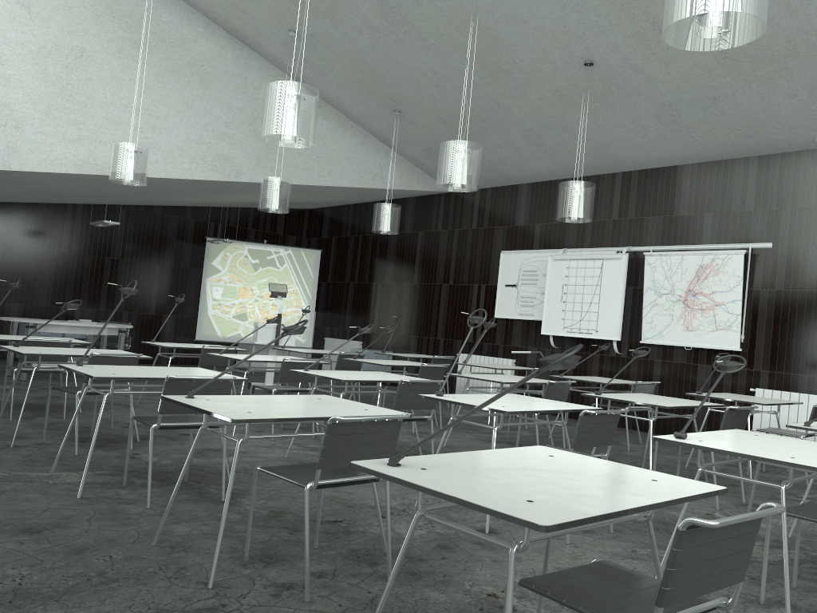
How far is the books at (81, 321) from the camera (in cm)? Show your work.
Opposite edges: (67, 322), (100, 322)
Actual size ≈ 42.7 cm
Size in pixels = 100 - 67 = 33 px
Focal length ≈ 710 px
Distance from the camera = focal length · actual size / size in pixels = 710 · 42.7 / 33 = 918.7 cm
